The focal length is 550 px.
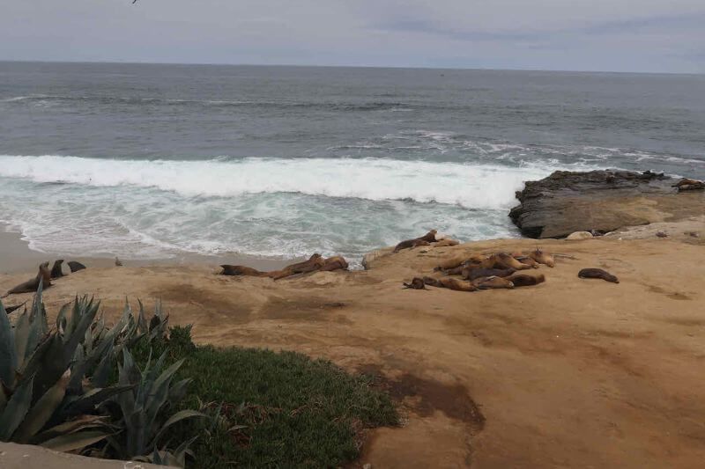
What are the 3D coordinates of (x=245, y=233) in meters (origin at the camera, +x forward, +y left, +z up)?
(14.37, 2.79, 0.02)

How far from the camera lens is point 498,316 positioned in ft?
25.3

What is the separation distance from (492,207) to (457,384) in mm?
13981

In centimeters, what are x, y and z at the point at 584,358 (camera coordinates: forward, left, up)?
(623, -262, -140)

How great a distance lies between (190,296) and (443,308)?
150 inches

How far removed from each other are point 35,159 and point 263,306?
19.2 meters

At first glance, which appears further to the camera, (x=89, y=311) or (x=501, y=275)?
(x=501, y=275)

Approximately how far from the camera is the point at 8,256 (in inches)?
476

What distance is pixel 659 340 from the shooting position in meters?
6.79

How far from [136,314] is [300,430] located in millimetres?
4285

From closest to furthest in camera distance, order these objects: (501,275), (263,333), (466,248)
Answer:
(263,333)
(501,275)
(466,248)

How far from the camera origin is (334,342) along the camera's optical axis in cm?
649

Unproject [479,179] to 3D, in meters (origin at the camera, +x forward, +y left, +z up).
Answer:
(20.72, -4.79, 2.05)

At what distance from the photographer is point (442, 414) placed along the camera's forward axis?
477 centimetres

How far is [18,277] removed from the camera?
9656 millimetres

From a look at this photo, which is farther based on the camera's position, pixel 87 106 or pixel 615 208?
pixel 87 106

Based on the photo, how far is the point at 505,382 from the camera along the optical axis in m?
5.53

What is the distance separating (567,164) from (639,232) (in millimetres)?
12260

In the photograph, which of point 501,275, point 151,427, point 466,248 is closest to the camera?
point 151,427

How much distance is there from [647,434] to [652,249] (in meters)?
8.06

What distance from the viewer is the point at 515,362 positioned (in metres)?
6.08

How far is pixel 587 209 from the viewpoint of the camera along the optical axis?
16.1 meters

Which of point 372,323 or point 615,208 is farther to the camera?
point 615,208
